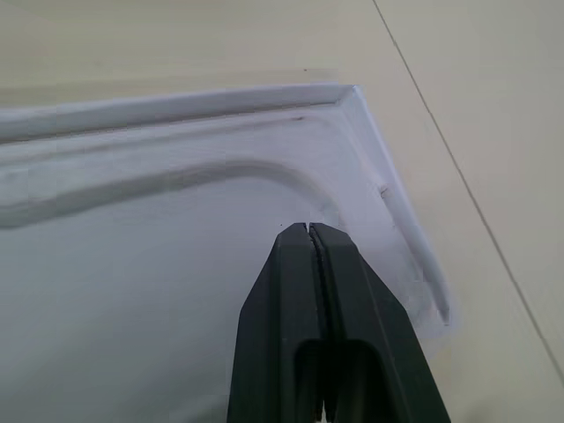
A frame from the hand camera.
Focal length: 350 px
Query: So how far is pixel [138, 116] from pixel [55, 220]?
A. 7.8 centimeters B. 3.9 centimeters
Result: B.
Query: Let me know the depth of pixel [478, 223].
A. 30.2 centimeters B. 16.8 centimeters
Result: B.
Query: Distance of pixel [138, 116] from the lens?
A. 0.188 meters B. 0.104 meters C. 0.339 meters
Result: B.
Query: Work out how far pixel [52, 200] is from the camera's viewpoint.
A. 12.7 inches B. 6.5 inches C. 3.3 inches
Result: C.
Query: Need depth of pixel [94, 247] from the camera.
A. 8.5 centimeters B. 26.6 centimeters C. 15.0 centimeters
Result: A.
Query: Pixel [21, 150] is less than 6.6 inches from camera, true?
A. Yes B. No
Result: A.
